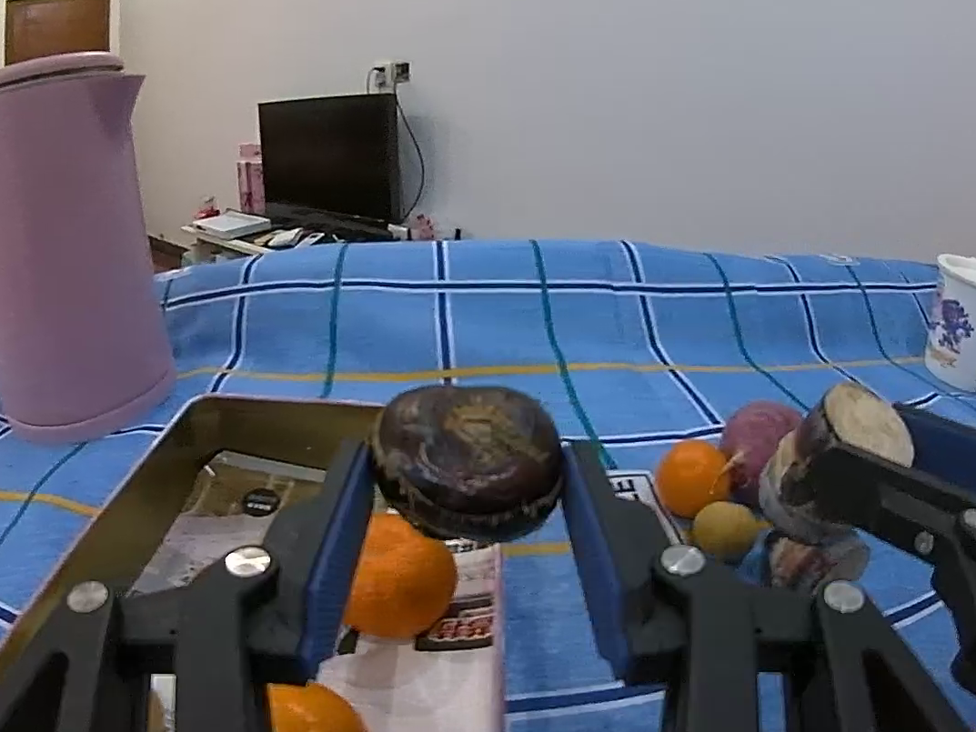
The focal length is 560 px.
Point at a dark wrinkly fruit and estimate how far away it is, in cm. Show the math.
Position in the image: (467, 463)
Endpoints: (374, 461), (564, 468)
Size in the image = √((564 - 374)² + (468 - 461)²) = 190 px
Physical size ≈ 3.9 cm
Depth = focal length · physical size / size in the image = 560 · 3.9 / 190 = 11.5 cm
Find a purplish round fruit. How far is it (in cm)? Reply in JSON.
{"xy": [756, 431], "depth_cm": 23.3}
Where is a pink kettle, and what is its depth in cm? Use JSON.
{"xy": [51, 249], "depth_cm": 24.9}
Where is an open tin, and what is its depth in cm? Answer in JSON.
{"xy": [65, 567], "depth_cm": 13.8}
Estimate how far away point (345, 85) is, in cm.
196.3
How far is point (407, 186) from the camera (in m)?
1.90
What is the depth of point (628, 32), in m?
1.31
